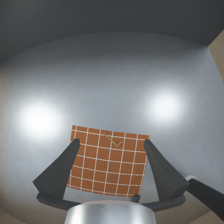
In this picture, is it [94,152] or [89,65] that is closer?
[94,152]

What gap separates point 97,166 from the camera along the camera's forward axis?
395mm

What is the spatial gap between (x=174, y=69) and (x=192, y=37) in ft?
1.18

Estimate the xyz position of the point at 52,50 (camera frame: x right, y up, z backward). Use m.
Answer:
(-0.334, 0.347, -0.505)

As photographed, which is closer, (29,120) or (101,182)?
(101,182)

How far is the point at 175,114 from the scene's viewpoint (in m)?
0.43

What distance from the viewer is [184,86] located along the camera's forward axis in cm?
46.0

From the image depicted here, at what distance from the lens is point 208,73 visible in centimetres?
48.2

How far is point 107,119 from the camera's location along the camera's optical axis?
16.97 inches

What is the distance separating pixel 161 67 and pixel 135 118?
0.932ft

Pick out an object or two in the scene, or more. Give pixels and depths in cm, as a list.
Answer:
- hex key (113, 142): 40.9 cm
- plug (136, 198): 34.1 cm

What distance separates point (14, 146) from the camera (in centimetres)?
40.2

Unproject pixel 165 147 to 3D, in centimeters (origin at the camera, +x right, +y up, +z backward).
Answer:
(21.7, -14.6, -40.8)

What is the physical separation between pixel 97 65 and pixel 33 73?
35.1cm

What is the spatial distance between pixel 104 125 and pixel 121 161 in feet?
0.50

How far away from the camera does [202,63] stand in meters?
0.49

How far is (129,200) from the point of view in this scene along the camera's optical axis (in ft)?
1.20

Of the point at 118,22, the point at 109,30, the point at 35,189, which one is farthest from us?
the point at 109,30
